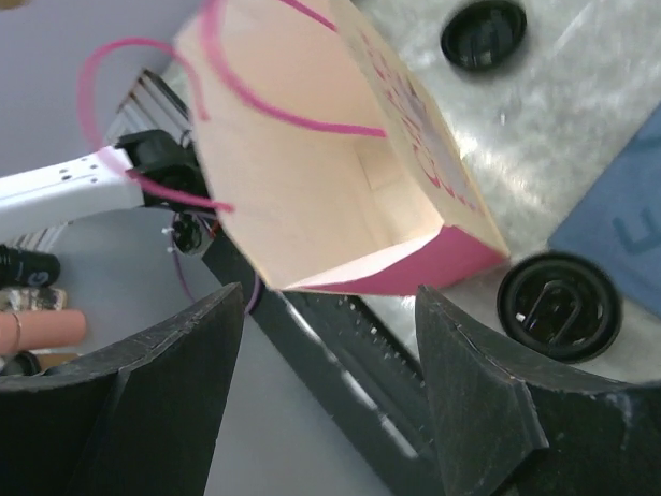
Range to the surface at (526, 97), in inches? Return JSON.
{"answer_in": 17.2}
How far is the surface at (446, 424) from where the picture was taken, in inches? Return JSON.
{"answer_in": 4.1}
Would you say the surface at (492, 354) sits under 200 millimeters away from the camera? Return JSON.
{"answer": true}
